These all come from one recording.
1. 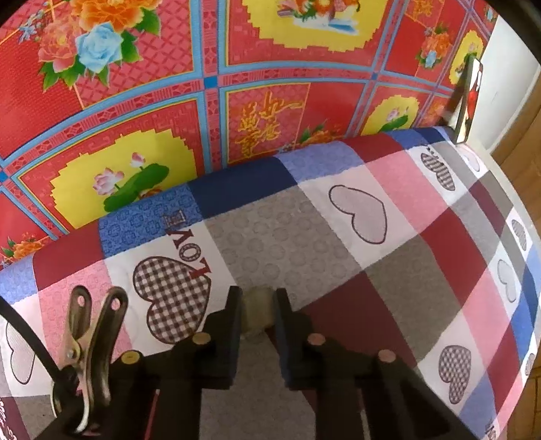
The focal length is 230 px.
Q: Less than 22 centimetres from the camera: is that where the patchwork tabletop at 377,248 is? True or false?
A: true
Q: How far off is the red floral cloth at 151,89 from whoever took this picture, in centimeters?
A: 10.1 centimetres
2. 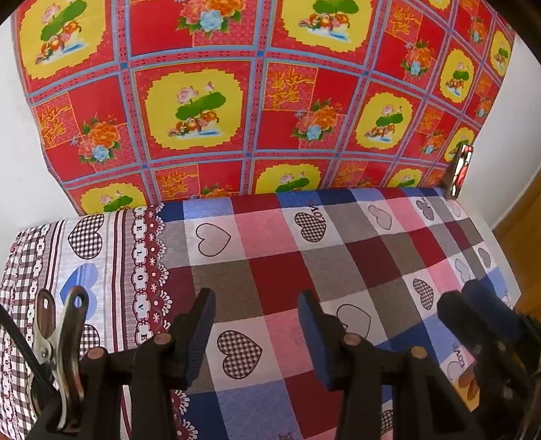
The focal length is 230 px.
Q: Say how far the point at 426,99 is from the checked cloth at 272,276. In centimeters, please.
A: 39.8 centimetres
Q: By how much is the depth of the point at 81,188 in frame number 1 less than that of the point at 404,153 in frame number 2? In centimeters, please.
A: 27.9 centimetres
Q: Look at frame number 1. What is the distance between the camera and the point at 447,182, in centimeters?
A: 21.3 centimetres
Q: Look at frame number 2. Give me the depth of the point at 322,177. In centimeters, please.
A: 39.9 centimetres
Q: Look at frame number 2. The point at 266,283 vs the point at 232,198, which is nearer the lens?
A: the point at 266,283
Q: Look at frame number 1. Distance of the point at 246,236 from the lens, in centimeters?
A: 14.8 centimetres
